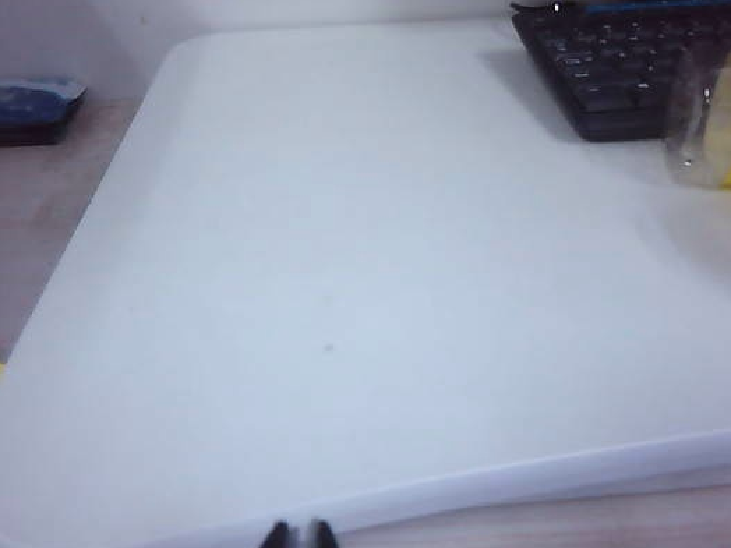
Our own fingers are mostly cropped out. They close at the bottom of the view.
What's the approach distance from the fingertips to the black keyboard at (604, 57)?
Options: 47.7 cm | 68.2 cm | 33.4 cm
33.4 cm
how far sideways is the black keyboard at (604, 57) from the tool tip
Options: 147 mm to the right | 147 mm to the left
147 mm to the right
